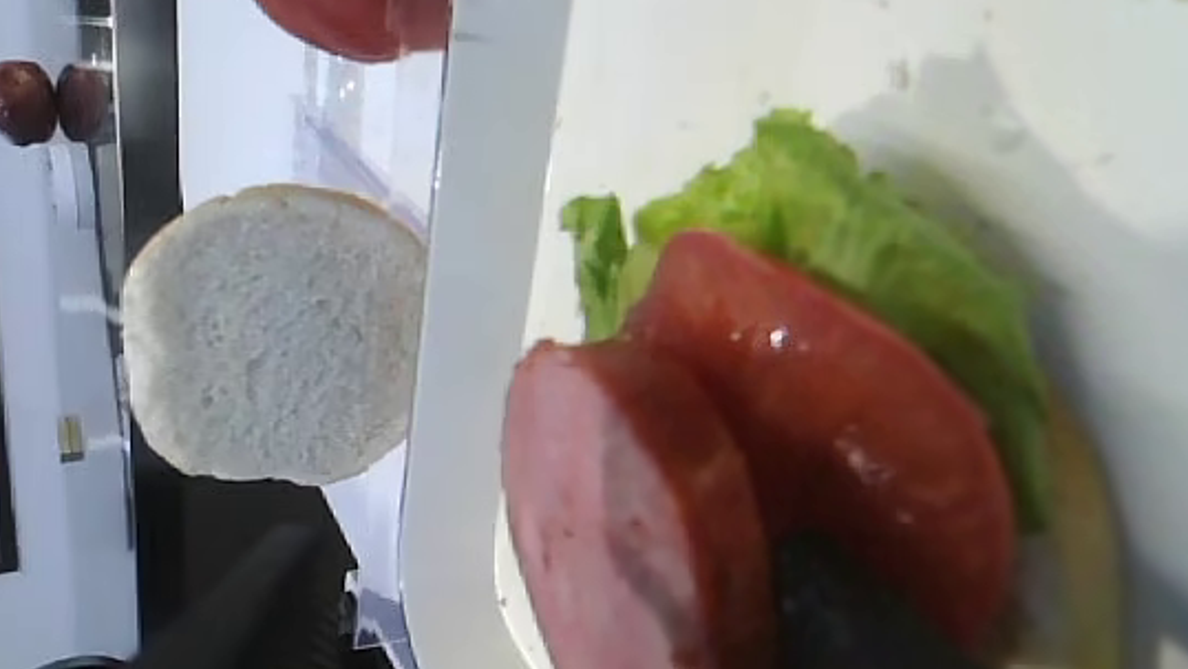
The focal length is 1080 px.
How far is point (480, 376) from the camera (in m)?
0.268
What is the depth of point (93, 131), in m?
1.033
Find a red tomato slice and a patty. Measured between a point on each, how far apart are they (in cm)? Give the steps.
Red tomato slice: at (849, 413), depth ≈ 12.2 cm
Patty: at (637, 579), depth ≈ 12.1 cm
Difference across the image ≈ 3.0 cm
Depth difference = 12.2 − 12.1 = 0.1 cm
Straight-line distance = √(difference across the image² + depth difference²) = √(3.0² + 0.1²) = 3.0 cm
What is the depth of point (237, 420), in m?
0.286
